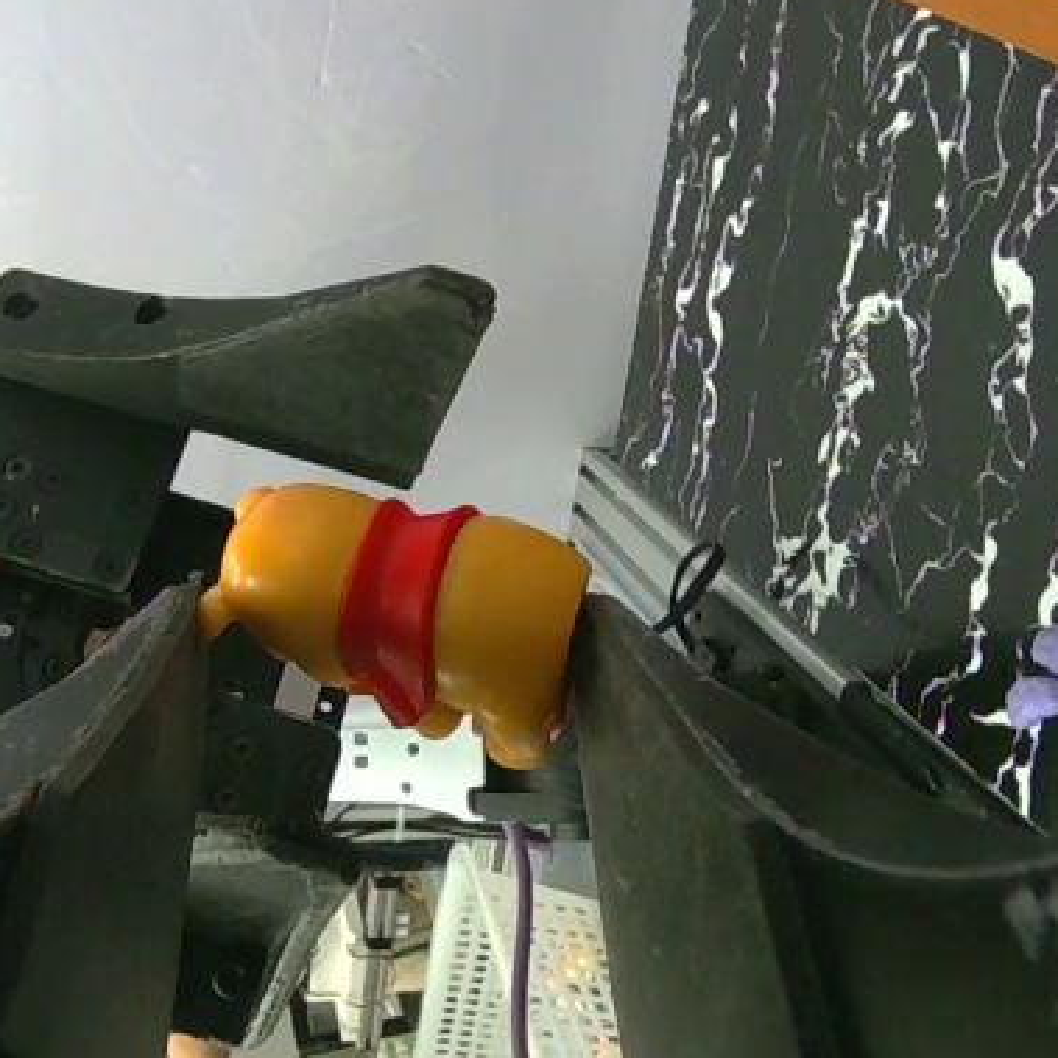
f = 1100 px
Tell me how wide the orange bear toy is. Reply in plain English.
Best guess: 2.3 centimetres.
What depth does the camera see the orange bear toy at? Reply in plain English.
About 12.9 centimetres from the camera.
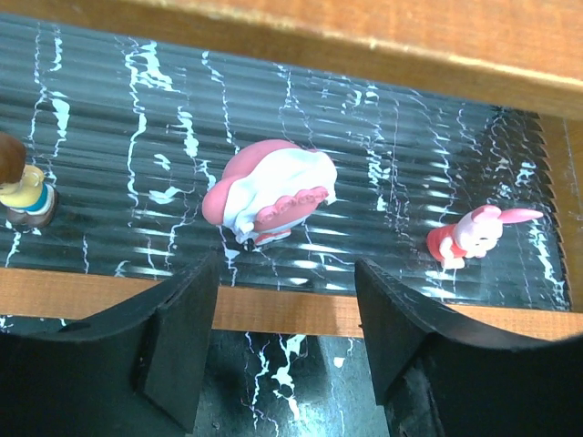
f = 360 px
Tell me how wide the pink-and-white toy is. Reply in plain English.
Best guess: 5.0 centimetres.
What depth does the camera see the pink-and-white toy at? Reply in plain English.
About 13.2 centimetres from the camera.
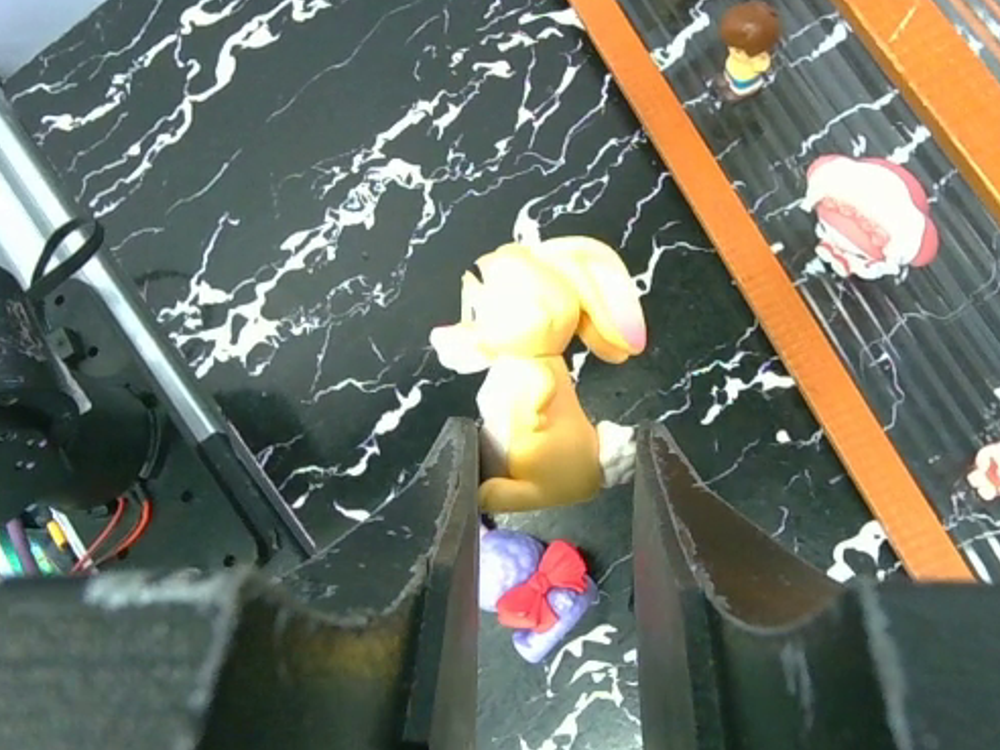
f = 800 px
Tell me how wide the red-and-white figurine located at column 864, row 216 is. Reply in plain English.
Best guess: 4.3 centimetres.
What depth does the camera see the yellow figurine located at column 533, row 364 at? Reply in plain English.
About 13.5 centimetres from the camera.
